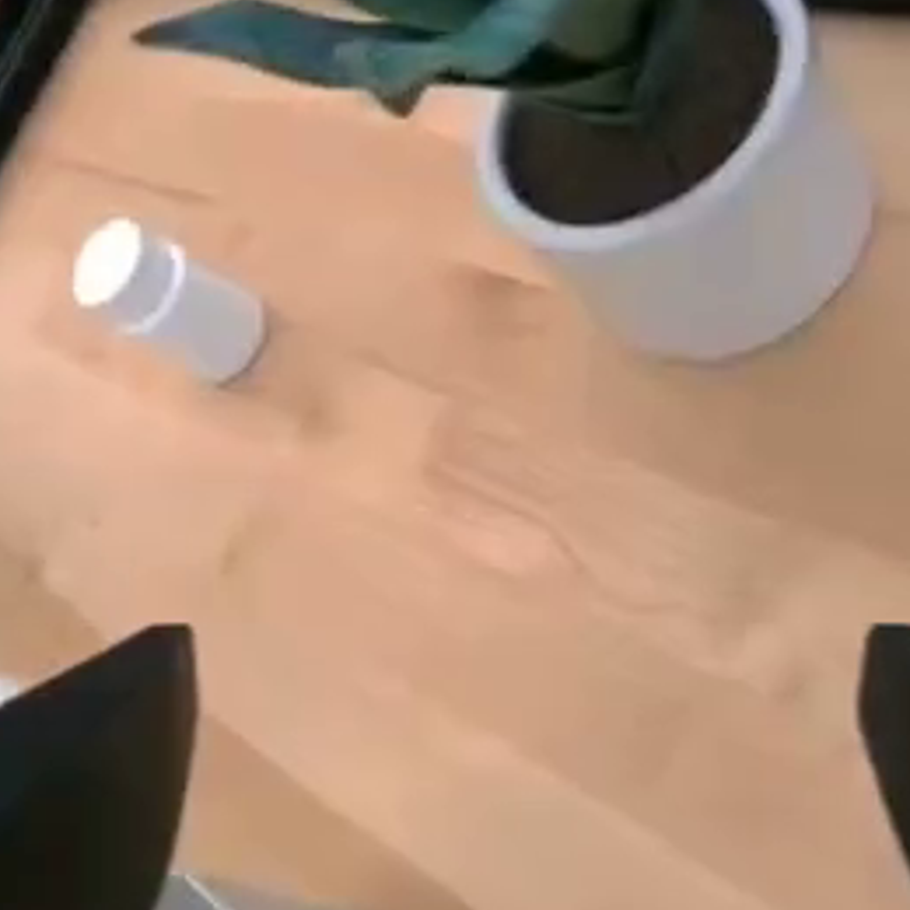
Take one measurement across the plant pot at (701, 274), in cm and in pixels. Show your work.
True span ≈ 8.1 cm
Edge pixels: (563, 275), (827, 91)
Span in the image = √((827 - 563)² + (275 - 91)²) = 322 px
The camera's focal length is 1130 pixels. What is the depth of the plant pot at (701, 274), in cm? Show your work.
Depth = focal length · true span / span in the image = 1130 · 8.1 / 322 = 28.4 cm
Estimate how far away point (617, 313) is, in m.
0.335
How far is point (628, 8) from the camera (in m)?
0.243
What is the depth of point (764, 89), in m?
0.282
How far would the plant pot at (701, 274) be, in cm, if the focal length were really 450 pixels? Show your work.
Depth = focal length · true span / span in the image = 450 · 8.1 / 322 = 11.3 cm
